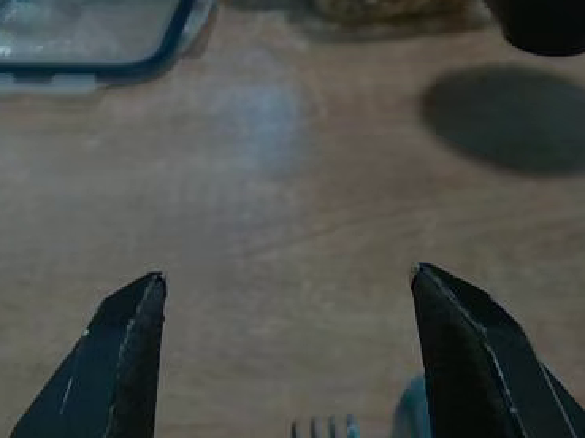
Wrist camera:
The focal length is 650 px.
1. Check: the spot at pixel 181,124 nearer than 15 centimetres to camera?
No.
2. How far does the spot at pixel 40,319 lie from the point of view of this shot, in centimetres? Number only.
23.4
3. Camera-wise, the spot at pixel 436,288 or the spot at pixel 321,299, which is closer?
spot at pixel 436,288
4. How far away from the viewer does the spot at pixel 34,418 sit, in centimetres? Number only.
7.1
